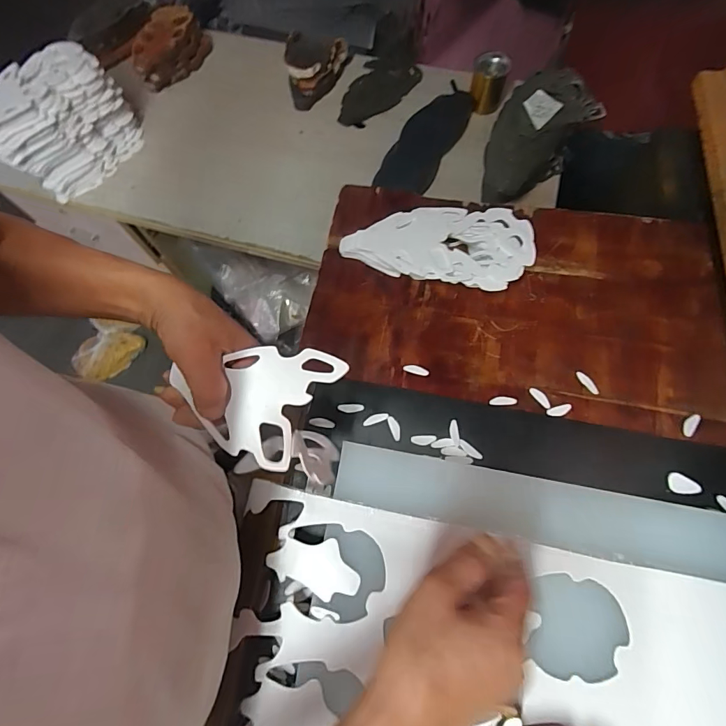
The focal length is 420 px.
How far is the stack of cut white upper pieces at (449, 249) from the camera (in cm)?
59.1
